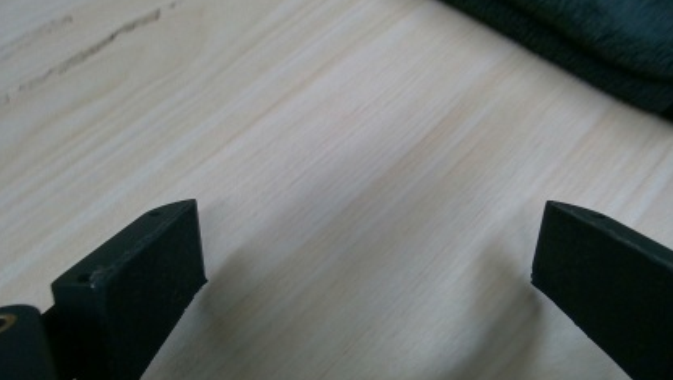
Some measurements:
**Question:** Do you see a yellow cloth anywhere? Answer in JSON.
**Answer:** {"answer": false}

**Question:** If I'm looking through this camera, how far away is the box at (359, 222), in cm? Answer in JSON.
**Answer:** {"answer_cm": null}

